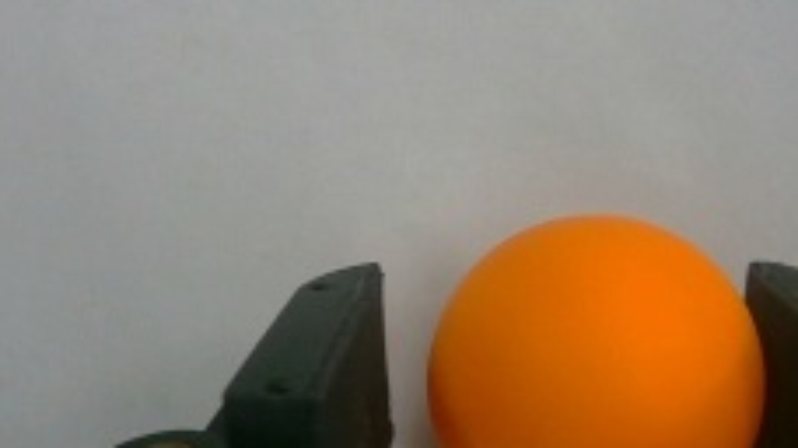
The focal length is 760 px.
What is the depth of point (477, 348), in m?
0.082
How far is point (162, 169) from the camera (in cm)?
12.1
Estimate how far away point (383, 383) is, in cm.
9.6
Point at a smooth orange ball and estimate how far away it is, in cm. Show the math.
Location: (596, 358)
Edges: (428, 383), (761, 383)
Apparent span = 761 − 428 = 333 px
Actual span ≈ 3.7 cm
Distance = focal length × actual span ÷ apparent span = 760 × 3.7 ÷ 333 = 8.4 cm
